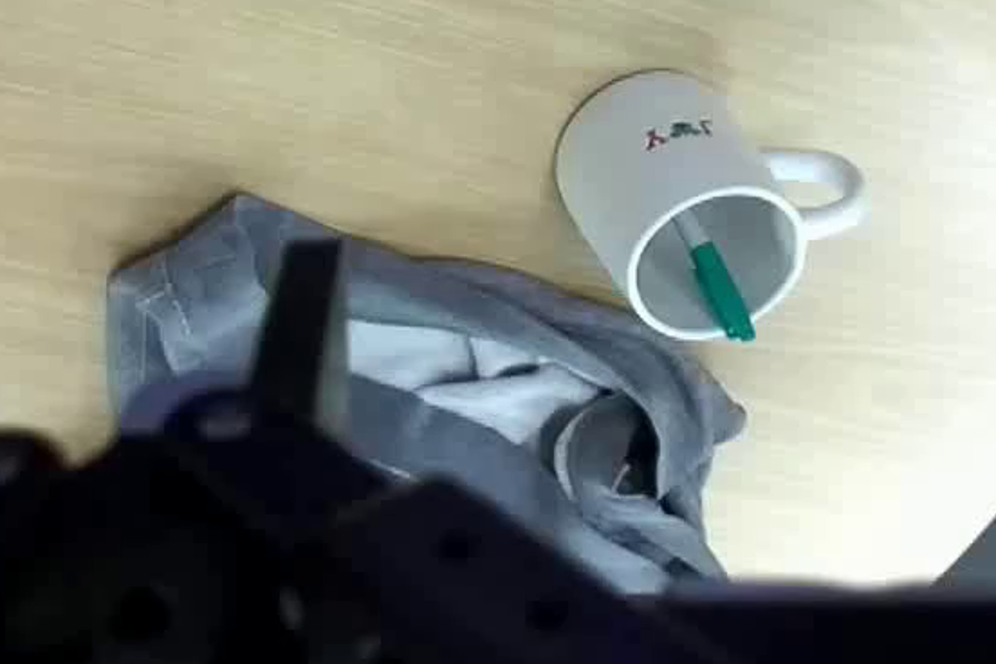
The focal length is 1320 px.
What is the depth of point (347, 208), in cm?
67.5
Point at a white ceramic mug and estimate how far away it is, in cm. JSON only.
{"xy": [659, 159], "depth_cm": 60.9}
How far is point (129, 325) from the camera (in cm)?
66.0
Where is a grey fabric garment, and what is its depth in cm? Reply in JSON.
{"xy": [522, 394], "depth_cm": 74.0}
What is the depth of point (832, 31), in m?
0.695
